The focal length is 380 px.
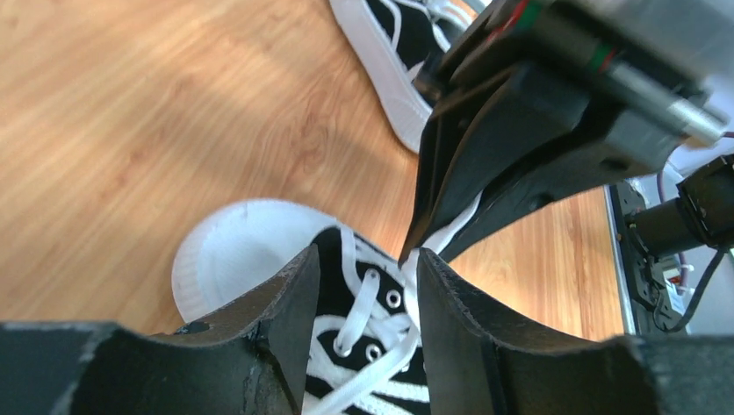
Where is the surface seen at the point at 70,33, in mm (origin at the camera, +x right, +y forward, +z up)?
(-170, 219, 100)

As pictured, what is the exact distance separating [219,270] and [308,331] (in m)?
0.064

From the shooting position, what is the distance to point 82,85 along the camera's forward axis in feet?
0.686

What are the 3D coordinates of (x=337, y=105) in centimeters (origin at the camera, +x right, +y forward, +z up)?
(-2.4, 30.9, 8.3)

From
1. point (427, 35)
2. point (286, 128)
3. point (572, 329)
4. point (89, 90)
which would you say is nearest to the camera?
point (89, 90)

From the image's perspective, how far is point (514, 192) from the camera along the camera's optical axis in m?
0.142

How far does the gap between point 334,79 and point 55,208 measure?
0.215 meters

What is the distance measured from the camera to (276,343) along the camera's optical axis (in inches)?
3.09

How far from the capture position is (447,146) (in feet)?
0.561

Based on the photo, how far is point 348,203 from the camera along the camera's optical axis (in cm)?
27.0

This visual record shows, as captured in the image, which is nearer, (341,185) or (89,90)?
(89,90)

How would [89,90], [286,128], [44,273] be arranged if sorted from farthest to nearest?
1. [286,128]
2. [89,90]
3. [44,273]

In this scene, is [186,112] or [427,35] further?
[427,35]

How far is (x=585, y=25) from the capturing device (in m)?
0.100

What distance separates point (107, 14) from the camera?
236mm

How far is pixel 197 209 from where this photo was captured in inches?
8.34

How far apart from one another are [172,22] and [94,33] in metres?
0.050

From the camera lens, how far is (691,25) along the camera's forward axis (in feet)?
0.293

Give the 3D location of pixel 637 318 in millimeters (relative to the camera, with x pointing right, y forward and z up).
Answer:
(298, 408, -123)

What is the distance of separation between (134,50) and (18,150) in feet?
0.301

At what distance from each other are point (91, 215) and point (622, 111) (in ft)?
0.728

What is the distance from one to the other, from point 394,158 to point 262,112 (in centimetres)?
11.1

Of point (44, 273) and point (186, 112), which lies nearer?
point (44, 273)
